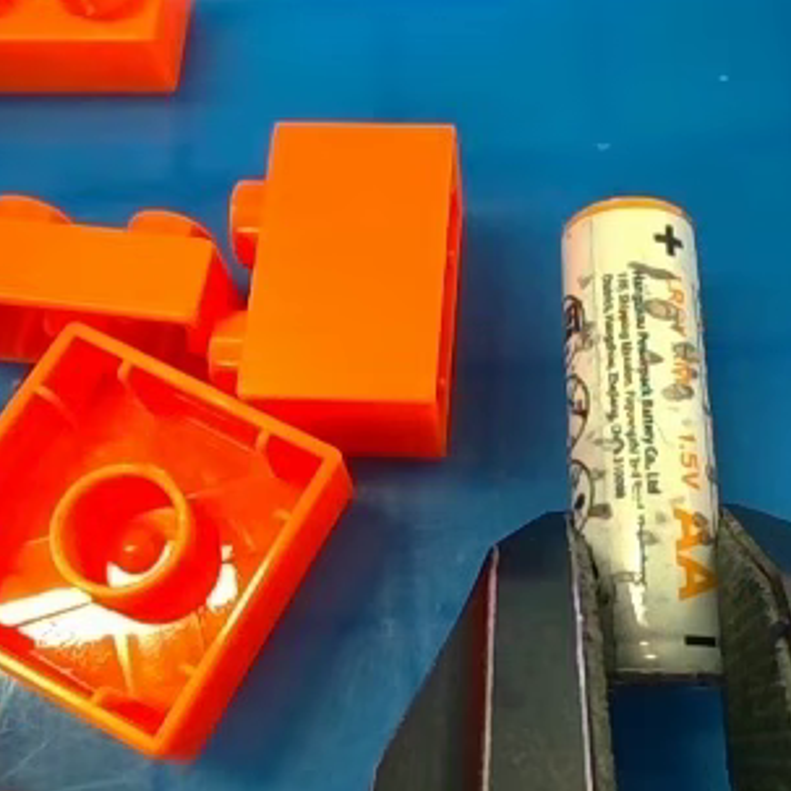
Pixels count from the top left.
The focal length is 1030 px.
Q1. the battery located at (643, 465), width
Measure in inches. Digits only.
A1. 0.6

Q2. Can you estimate how far the overturned hollow brick located at (108, 531) is from the battery located at (643, 465) in inches? Digits only.
A2. 2.1

